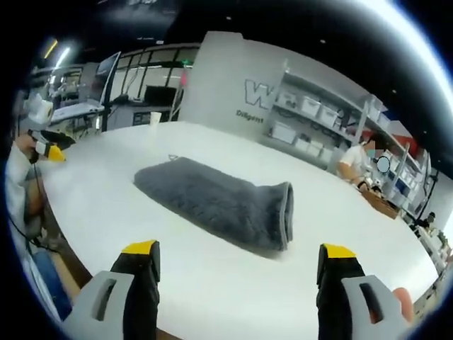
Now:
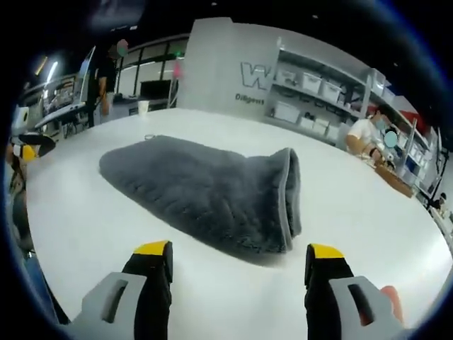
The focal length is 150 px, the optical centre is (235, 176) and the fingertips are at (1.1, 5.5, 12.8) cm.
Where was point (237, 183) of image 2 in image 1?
[252, 206]
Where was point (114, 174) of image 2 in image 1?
[149, 188]
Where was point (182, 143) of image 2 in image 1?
[205, 168]
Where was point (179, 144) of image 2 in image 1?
[202, 169]
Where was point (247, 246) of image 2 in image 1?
[261, 247]
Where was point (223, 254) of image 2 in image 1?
[242, 250]
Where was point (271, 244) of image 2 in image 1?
[275, 245]
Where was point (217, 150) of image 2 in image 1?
[234, 178]
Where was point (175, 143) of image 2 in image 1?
[198, 167]
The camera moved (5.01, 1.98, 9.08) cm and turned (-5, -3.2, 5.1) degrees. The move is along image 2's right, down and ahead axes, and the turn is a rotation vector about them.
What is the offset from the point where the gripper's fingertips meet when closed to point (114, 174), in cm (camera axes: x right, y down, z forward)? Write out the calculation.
In image 1: (149, 188)
Lens distortion: too large to triangulate
Depth: about 18.4 cm
Right of the camera: about -19.5 cm
Down from the camera: about -0.4 cm
Offset = (right, down, depth) - fingertips = (-19.5, -0.4, 18.4) - (1.1, 5.5, 12.8) = (-20.6, -5.9, 5.6) cm
Between the fingers? no
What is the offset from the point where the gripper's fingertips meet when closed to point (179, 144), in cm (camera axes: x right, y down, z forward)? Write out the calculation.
In image 1: (202, 169)
Lens distortion: too large to triangulate
Depth: about 29.1 cm
Right of the camera: about -11.5 cm
Down from the camera: about -6.8 cm
Offset = (right, down, depth) - fingertips = (-11.5, -6.8, 29.1) - (1.1, 5.5, 12.8) = (-12.6, -12.3, 16.3) cm
Between the fingers? no
